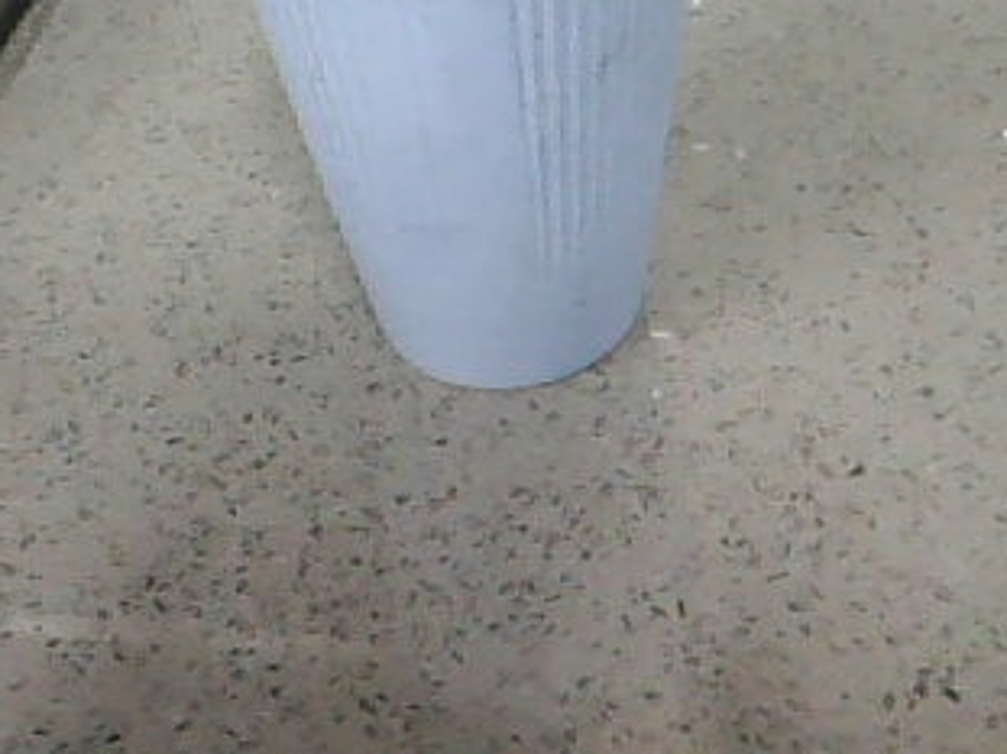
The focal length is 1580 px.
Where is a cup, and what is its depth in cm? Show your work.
Pixel: (474, 37)
Edges: (260, 13), (677, 68)
Span in the image = √((677 - 260)² + (68 - 13)²) = 421 px
True span ≈ 7.1 cm
Depth = focal length · true span / span in the image = 1580 · 7.1 / 421 = 26.6 cm
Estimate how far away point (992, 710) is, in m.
0.255
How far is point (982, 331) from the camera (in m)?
0.312
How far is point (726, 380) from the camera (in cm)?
31.1
